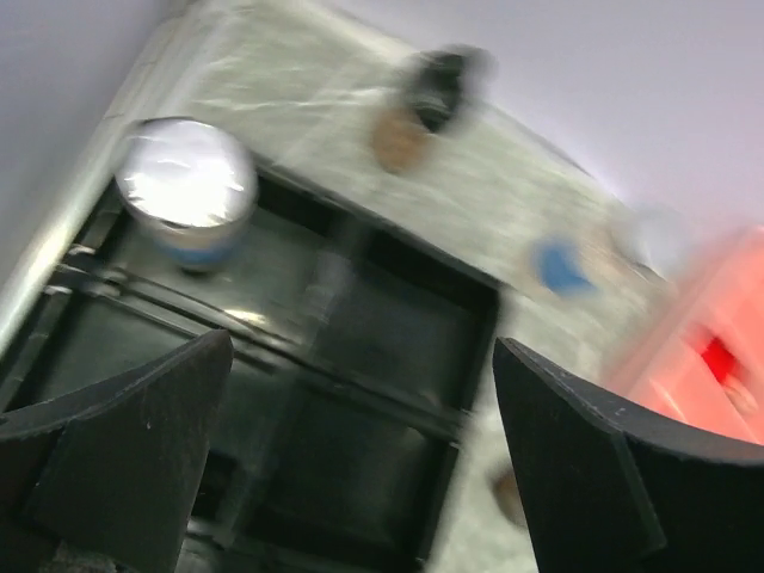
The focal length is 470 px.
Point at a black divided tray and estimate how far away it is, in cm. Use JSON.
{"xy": [359, 327], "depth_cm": 41.5}
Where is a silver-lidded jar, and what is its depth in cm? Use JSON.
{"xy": [186, 178], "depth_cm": 24.0}
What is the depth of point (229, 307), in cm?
37.9
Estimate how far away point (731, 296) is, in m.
0.518
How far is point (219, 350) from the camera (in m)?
0.139
